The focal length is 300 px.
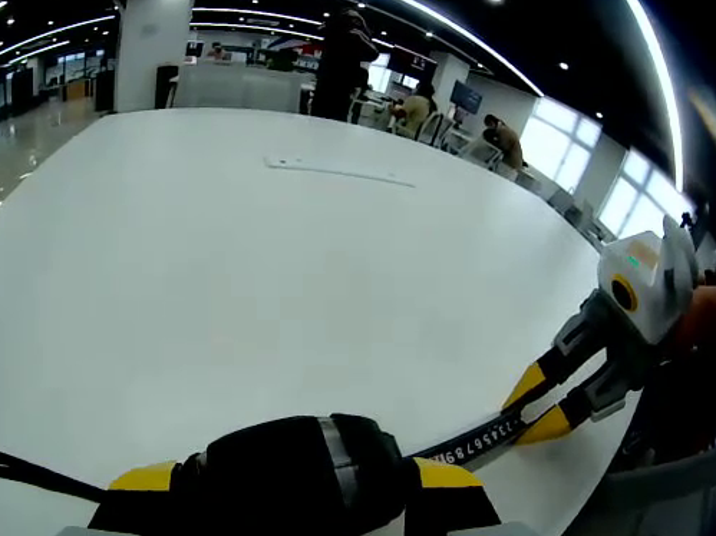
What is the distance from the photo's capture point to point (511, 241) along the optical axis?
0.589 m

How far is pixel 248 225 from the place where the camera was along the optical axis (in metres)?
0.307

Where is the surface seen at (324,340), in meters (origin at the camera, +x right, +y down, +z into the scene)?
(-0.024, 0.053, 0.218)

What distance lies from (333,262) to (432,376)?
5.65 inches

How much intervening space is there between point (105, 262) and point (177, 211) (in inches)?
4.33

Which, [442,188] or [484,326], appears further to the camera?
[442,188]

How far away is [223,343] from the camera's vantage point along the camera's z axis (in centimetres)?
18.5

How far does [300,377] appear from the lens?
7.31 inches

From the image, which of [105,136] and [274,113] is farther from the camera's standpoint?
[274,113]

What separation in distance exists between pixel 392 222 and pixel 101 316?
1.194 feet

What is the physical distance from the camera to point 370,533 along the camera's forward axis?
11.8cm

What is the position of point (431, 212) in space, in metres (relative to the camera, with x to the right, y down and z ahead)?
(0.129, -0.099, 0.519)

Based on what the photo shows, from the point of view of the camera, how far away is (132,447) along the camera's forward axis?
10.8 cm

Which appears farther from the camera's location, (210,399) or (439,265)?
(439,265)

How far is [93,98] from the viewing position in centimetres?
304.6

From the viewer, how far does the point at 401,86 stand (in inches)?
161.96

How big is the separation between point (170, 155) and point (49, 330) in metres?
0.384

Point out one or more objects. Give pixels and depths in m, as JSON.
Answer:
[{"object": "black tape measure case", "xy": [284, 495], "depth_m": 0.067}]
